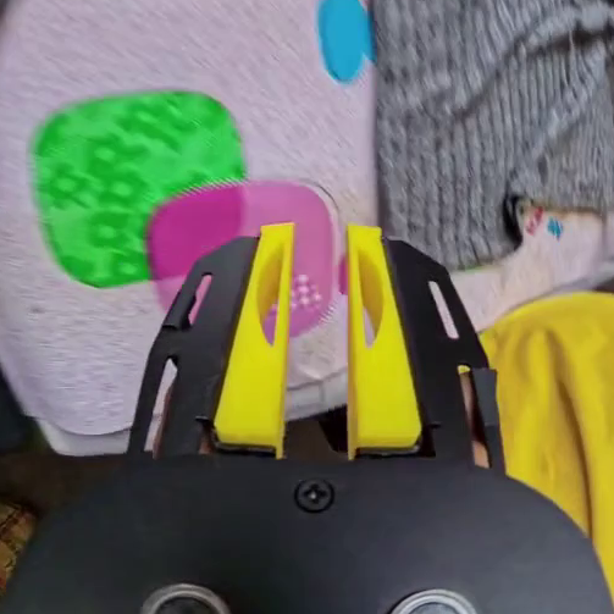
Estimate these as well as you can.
- direct distance the pink patterned bed sheet at (202, 6)–pixel (387, 36): 16.2 centimeters
- farther from viewpoint the pink patterned bed sheet at (202, 6) vs pixel (335, 171): pixel (335, 171)
- pixel (18, 182) distance from lens: 18.9 centimeters
- distance camera to pixel (222, 64): 21.2 centimeters
